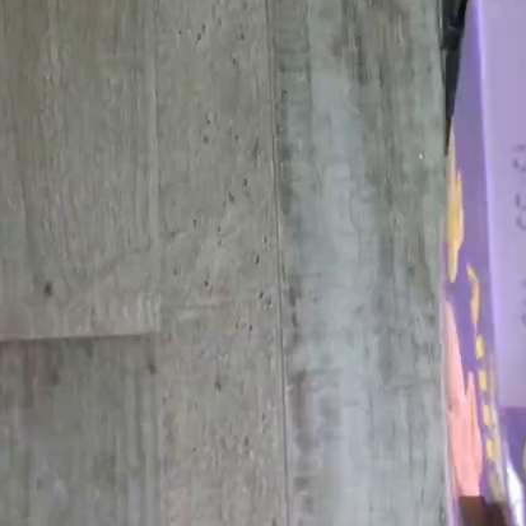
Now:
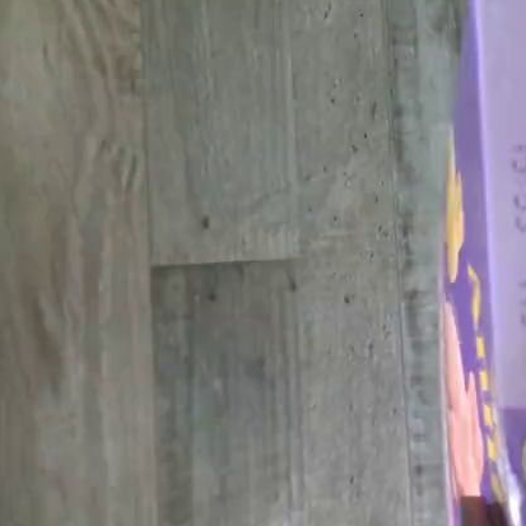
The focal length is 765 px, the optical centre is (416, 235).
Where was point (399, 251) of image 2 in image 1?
[284, 322]
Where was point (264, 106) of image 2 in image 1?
[122, 146]
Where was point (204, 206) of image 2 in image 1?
[47, 268]
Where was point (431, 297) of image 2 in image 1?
[323, 376]
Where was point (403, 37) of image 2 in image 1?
[293, 63]
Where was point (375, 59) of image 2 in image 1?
[258, 89]
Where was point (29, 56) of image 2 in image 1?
out of view
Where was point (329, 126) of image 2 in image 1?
[201, 171]
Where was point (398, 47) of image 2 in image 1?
[286, 75]
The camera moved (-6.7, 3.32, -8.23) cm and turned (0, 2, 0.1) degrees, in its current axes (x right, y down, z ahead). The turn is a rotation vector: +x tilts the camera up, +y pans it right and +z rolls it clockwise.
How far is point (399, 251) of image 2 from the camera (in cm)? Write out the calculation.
Match in image 1: (284, 322)
Lens distortion: small
With the camera's turn undone = (284, 322) rotated by (0, -2, -0.1) degrees = (256, 323)
Disparity in x = 256 - 399 = -143 px
Pixels from centre = 256 - 416 = -160 px
Depth = (focal length * move right - pixels from centre * move ahead) / disparity = (765 * (-6.7) - (-160) * (-8.23)) / (-143) = (-5125.5 - 1316.8) / (-143) = -6442.3 / (-143) = 45.1 cm
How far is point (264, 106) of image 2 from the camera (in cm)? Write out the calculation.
Match in image 1: (122, 146)
Lens distortion: small
With the camera's turn undone = (122, 146) rotated by (0, -2, -0.1) degrees = (91, 145)
Disparity in x = 91 - 264 = -173 px
Pixels from centre = 91 - 416 = -325 px
Depth = (focal length * move right - pixels from centre * move ahead) / disparity = (765 * (-6.7) - (-325) * (-8.23)) / (-173) = (-5125.5 - 2674.75) / (-173) = -7800.25 / (-173) = 45.1 cm
